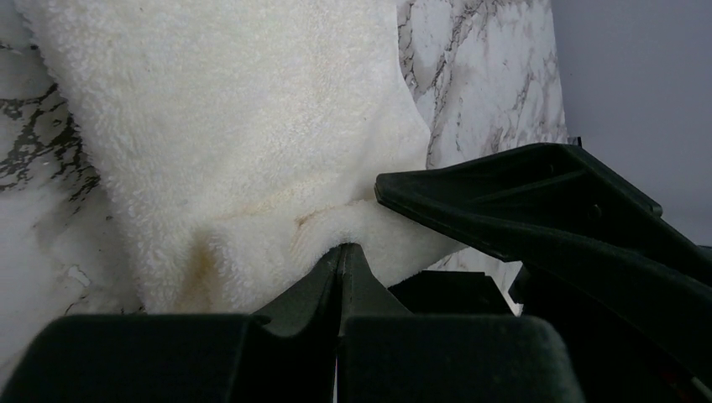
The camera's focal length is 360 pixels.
(1) What's the camera depth reading for the point at [208, 175]? Reply in plain English.
Solution: It's about 4 in away.
(2) How far does the camera sit from the point at [310, 168]? Reply in plain English.
Solution: I'd say 6 in.
(3) Please report the distance between the lens and the point at [655, 93]. Reply in plain English.
Solution: The point at [655, 93] sits about 22 in away.
(4) Could you estimate how far the point at [639, 256] is from the camera? Reply in plain English.
Solution: Somewhere near 4 in.
(5) Depth reading at the point at [192, 116]? Reply in plain English.
Solution: 4 in from the camera.
(6) Camera distance of the point at [652, 170]? Reply in plain English.
Solution: Around 25 in.
(7) How far off is the point at [625, 266] from whoever took this picture? Reply in plain English.
Solution: 4 in or so.
